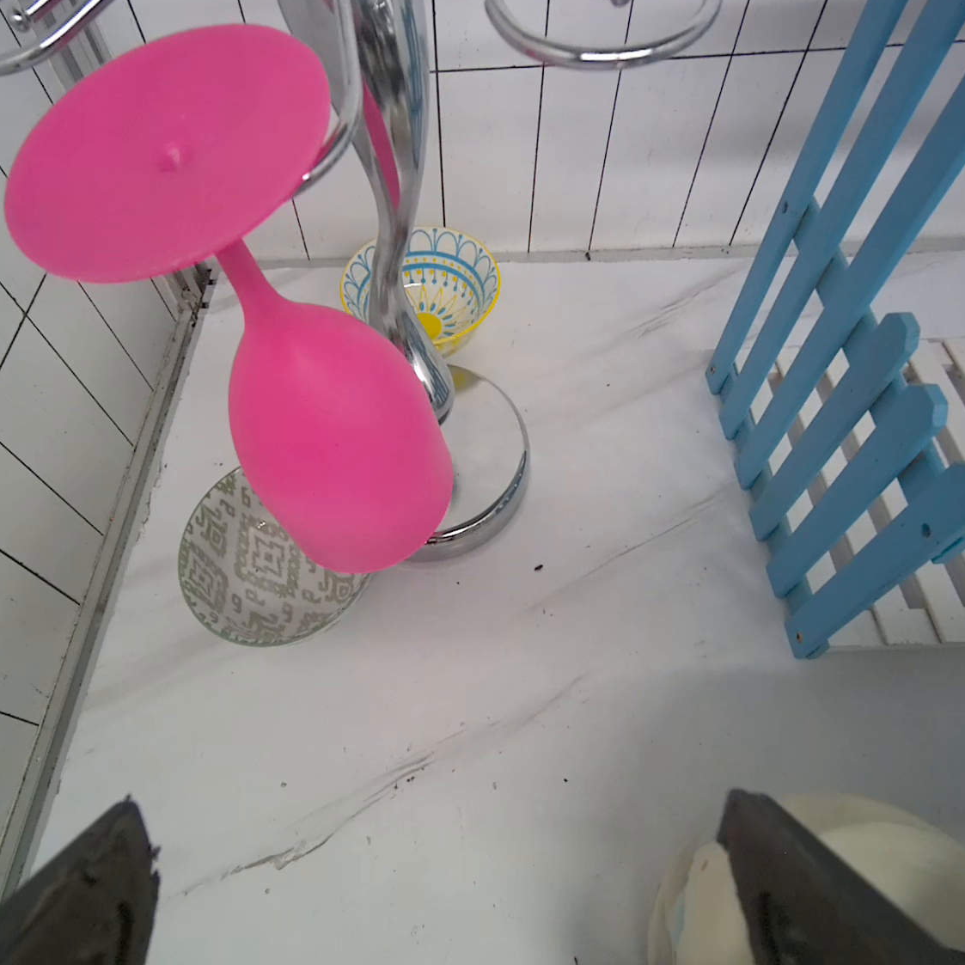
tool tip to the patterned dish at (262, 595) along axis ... 23 cm
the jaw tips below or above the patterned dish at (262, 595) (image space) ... below
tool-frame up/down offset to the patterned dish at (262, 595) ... down 13 cm
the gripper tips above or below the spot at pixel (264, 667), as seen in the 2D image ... below
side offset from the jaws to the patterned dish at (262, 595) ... left 10 cm
